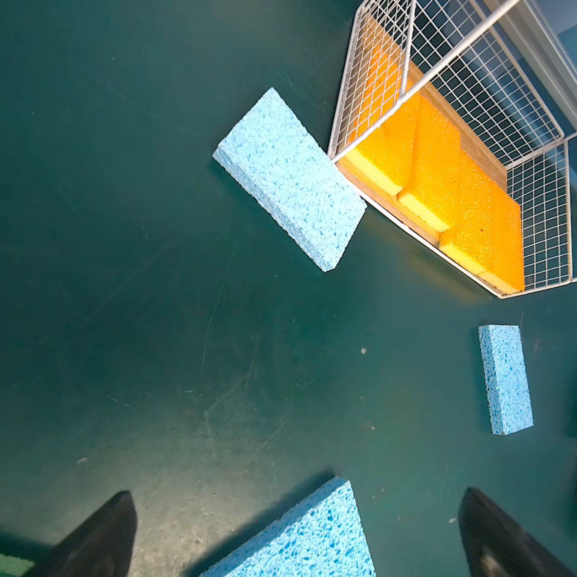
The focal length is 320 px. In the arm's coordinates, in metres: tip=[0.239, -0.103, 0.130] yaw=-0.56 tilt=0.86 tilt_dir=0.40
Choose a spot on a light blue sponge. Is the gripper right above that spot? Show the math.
Light blue sponge: pixel (500, 337)
Going straight down, the gripper lands at: (187, 433)
Gap right in the image ≈ 0.355 m
Gap up in the image ≈ 0.072 m
Image right, in the arm's axes = (cos(yaw), sin(yaw)) = (cos(-0.56), sin(-0.56)) = (0.847, -0.531)
Image up, in the arm's axes = (-sin(yaw), cos(yaw)) = (0.531, 0.847)
Move = gap right · image right + gap up · image up = 0.355 · (0.847, -0.531) + 0.072 · (0.531, 0.847) = (0.339, -0.128) m
Target = tip + move = (0.239, -0.103) + (0.339, -0.128) = (0.578, -0.231) m
Distance to move = √(0.339² + (-0.128)²) = 0.362 m
Lined up (within 0.02 m)? 0.362 ≥ 0.02, so no
